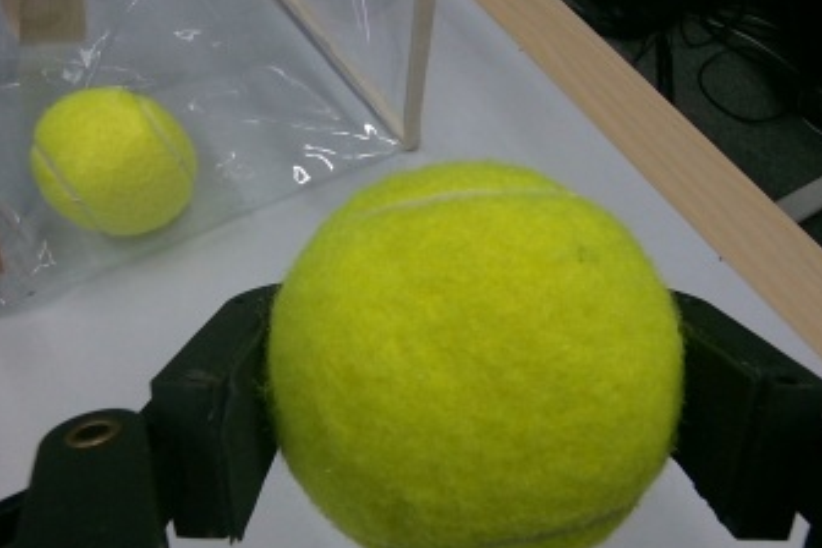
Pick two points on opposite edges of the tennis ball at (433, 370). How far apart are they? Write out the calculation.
Actual span ≈ 5.9 cm
Endpoints: (270, 370), (681, 370)
Span in pixels = 681 - 270 = 411 px
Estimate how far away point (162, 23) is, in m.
0.34
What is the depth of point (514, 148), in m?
0.34
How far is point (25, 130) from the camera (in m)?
0.28
